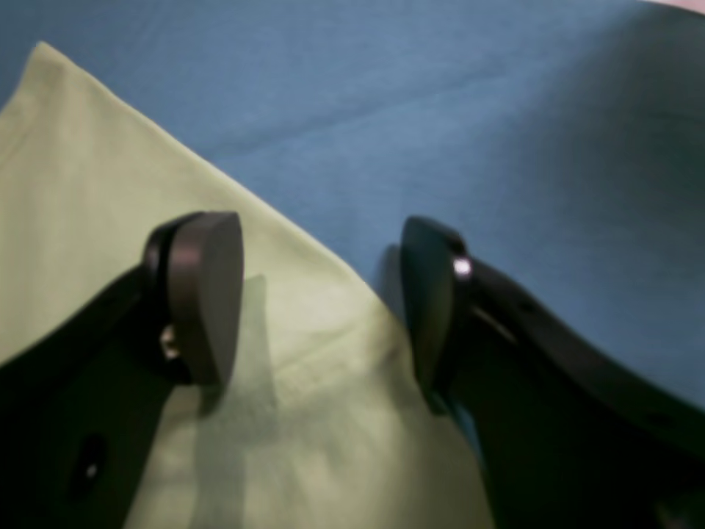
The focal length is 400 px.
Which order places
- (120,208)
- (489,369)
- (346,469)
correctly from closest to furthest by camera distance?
(489,369)
(346,469)
(120,208)

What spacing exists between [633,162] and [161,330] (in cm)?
13.0

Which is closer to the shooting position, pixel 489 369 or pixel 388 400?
pixel 489 369

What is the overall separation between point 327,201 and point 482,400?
0.080 metres

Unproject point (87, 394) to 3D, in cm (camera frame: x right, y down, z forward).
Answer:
(-4.2, 2.1, 6.1)

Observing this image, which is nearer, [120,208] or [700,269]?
[700,269]

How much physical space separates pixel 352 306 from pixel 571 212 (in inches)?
2.65

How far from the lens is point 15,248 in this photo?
15.2cm

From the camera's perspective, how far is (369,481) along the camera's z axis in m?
0.105

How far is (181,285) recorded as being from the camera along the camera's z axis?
0.075 m

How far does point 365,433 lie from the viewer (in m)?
0.108

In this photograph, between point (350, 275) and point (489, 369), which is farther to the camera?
point (350, 275)

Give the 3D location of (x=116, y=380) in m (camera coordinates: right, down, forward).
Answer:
(-0.042, 0.020, 0.068)

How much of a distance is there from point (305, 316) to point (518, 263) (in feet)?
0.204

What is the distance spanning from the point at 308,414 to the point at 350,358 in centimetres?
1.9

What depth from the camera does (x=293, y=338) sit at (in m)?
0.116

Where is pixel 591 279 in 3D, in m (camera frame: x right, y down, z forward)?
(0.063, 0.004, 0.112)

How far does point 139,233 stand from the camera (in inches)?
5.71

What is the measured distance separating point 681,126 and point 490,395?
100 mm

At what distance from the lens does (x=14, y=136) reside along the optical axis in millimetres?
168

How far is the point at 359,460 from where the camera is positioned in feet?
0.348

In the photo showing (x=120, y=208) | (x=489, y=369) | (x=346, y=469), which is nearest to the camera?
(x=489, y=369)

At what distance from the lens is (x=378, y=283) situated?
0.125 meters
